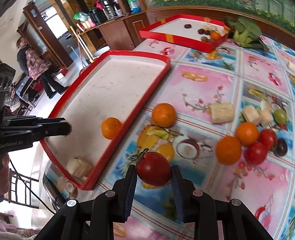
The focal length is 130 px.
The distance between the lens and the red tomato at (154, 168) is 100mm.
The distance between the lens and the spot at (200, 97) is 214mm.
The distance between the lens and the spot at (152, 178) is 99mm.
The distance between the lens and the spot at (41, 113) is 2045mm.
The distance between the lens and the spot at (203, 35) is 336mm.
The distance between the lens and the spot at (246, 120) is 166mm.
